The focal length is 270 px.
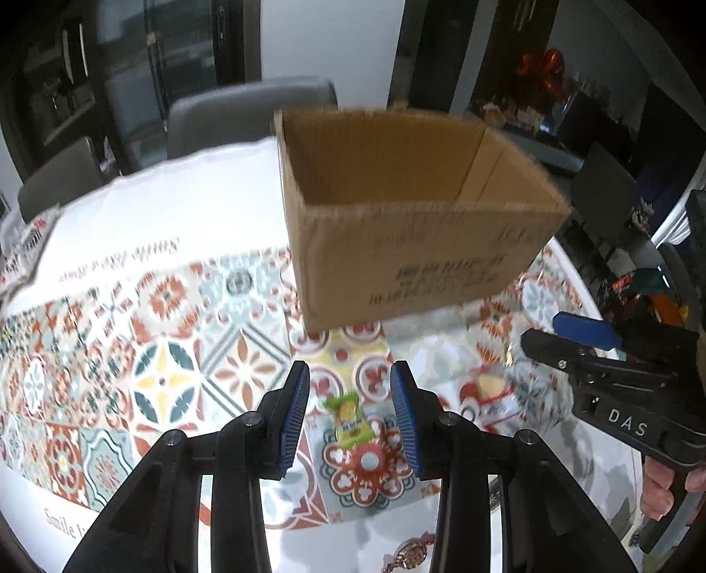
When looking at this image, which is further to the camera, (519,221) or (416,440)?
(519,221)

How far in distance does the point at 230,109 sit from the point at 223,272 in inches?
15.57

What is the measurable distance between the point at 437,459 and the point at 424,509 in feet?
0.586

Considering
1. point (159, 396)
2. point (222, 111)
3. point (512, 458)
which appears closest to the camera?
point (512, 458)

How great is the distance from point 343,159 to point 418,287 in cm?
14.9

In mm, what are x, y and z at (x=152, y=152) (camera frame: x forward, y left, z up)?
(1015, 1073, 801)

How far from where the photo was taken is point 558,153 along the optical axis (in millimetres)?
1837

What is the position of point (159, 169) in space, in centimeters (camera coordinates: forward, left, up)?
(39.6, 38.1, 26.1)

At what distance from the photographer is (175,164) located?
401 mm

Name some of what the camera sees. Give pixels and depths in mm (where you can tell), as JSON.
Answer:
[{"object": "brown wrapped candy", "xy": [408, 553]}, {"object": "small green-yellow candy packet", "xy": [349, 419], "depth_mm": 206}, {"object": "open cardboard box", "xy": [415, 247], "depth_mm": 165}]

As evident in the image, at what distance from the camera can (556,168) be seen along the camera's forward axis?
2.050 meters

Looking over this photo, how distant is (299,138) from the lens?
21.5cm

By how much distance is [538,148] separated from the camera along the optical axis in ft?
5.889

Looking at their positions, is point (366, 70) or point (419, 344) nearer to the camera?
point (419, 344)

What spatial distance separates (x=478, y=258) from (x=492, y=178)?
142 mm

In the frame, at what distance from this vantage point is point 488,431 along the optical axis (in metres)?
0.216

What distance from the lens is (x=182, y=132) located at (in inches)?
15.87

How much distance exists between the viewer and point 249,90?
405mm
